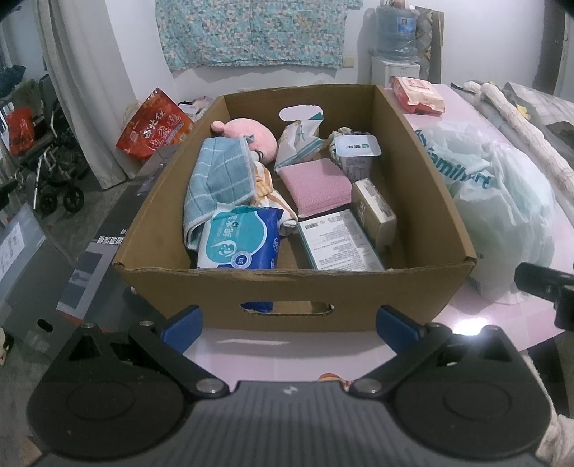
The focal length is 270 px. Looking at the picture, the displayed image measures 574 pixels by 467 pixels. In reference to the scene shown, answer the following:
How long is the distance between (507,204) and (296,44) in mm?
1795

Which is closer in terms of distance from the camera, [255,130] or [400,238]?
[400,238]

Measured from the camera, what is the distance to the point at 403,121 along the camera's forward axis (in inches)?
11.27

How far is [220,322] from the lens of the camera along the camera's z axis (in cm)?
26.0

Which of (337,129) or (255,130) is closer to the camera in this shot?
(255,130)

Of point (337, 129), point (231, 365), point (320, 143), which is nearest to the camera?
point (231, 365)

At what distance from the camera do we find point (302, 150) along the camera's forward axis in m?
0.387

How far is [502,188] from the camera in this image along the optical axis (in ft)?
0.686

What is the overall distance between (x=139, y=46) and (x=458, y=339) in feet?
6.214

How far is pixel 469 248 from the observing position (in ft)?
0.535

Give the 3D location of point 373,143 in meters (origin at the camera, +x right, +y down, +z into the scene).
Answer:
(0.119, -0.145, 0.350)

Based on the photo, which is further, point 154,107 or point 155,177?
point 154,107

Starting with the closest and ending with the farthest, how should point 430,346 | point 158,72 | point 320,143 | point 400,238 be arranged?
point 430,346 → point 400,238 → point 320,143 → point 158,72

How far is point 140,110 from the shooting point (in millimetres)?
1143

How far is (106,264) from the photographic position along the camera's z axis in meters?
0.420

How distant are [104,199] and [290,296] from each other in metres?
1.622

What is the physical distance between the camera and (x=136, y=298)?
0.365 m

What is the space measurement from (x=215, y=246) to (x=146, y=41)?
1801 millimetres

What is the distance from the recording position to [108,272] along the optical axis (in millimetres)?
407

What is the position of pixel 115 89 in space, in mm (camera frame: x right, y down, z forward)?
(-968, -869, 1068)

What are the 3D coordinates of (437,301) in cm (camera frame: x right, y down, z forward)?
(12.2, 4.6, 19.5)

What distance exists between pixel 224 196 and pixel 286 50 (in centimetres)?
169.1

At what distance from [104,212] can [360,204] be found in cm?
148.1
